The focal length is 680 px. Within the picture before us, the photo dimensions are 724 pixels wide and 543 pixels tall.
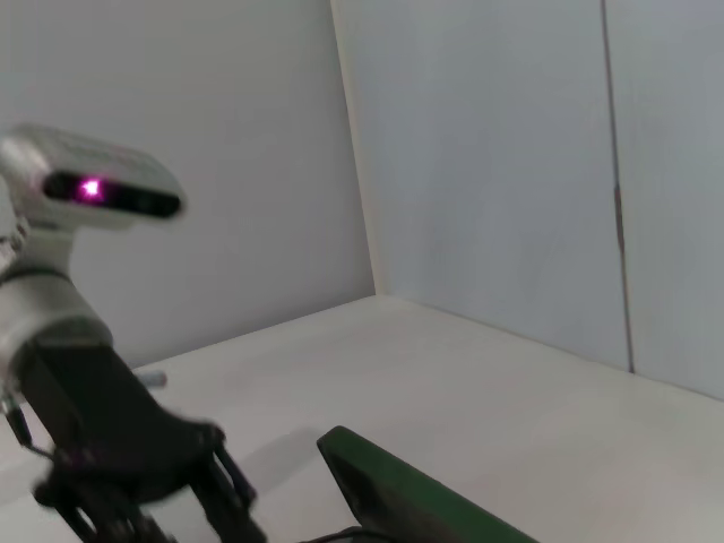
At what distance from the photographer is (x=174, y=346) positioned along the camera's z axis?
29.34 inches
